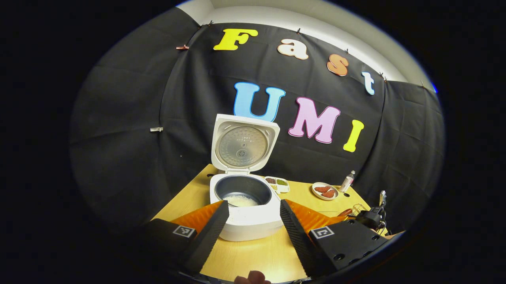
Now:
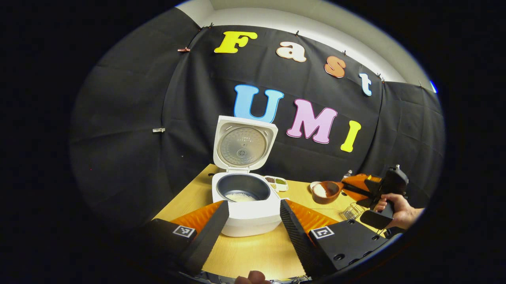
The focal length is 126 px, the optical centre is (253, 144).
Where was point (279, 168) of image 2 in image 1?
[280, 168]
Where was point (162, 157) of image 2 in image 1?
[160, 157]
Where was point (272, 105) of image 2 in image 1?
[273, 104]
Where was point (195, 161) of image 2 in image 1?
[194, 161]
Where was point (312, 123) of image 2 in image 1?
[314, 122]
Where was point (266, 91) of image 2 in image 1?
[267, 89]
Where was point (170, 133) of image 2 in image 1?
[168, 132]
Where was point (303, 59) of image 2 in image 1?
[305, 56]
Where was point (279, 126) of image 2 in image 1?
[280, 125]
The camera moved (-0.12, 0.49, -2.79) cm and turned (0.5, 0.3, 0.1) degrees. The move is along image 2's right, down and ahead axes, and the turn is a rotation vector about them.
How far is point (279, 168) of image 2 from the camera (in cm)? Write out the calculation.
Match in image 1: (280, 168)
Lens distortion: small
Without the rotation = (280, 168) rotated by (-0.5, -0.3, -0.1) degrees = (279, 169)
Shift in y = 169 − 168 = 1 px, too small to triangulate
Depth ≈ 91.5 cm
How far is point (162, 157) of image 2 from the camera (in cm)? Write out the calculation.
Match in image 1: (160, 157)
Lens distortion: too large to triangulate
Depth ≈ 80.7 cm
